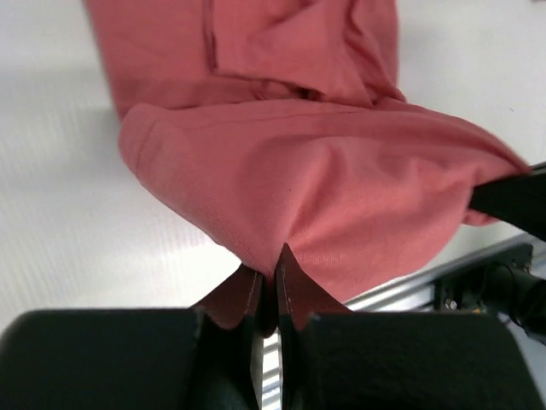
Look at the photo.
Can you tell if the table at (60, 214) is more than 40cm away from the camera?
(A) No
(B) Yes
-> A
Check if pixel (341, 124) is closer to camera than pixel (412, 43).
(A) Yes
(B) No
-> A
depth from camera for pixel (517, 173)
(A) 21.4cm
(B) 11.1cm
-> A
Which of pixel (405, 288) and pixel (219, 95) is the camera farther from?
(A) pixel (219, 95)
(B) pixel (405, 288)
-> B
